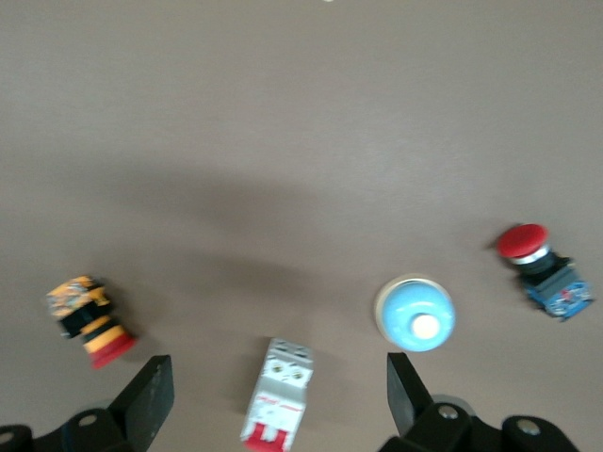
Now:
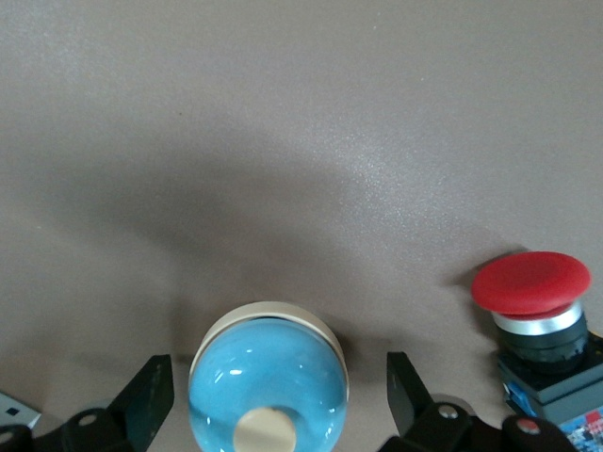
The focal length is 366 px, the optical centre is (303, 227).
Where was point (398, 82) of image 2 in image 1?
[441, 162]
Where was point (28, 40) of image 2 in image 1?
[274, 185]
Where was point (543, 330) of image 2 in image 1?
[532, 259]
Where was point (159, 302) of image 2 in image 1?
[352, 287]
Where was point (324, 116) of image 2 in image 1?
[410, 185]
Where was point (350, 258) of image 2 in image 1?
[436, 247]
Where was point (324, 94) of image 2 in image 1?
[408, 176]
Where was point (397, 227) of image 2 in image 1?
[455, 227]
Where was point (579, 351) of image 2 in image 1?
[552, 265]
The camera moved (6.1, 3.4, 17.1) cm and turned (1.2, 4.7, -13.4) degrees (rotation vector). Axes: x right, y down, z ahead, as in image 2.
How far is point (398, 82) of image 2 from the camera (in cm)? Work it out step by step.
Match in image 1: (441, 162)
Lens distortion: small
Without the rotation = (441, 162) rotated by (-1.2, -4.7, 13.4) degrees = (418, 201)
Disparity in y = 201 - 82 = 119 px
Pixels from centre = 201 - 227 = -26 px
Depth = (focal length * move down - pixels from centre * move ahead) / disparity = (366 * 3.4 - (-26) * 17.1) / 119 = (1244.4 - (-444.6)) / 119 = 1689 / 119 = 14.2 cm
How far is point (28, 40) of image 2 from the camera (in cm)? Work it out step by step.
Match in image 1: (274, 185)
Lens distortion: small
Without the rotation = (274, 185) rotated by (-1.2, -4.7, 13.4) degrees = (254, 183)
Disparity in x = 254 - 28 = 226 px
Pixels from centre = 254 - 303 = -49 px
Depth = (focal length * move right - pixels from centre * move ahead) / disparity = (366 * 6.1 - (-49) * 17.1) / 226 = (2232.6 - (-837.9)) / 226 = 3070.5 / 226 = 13.6 cm
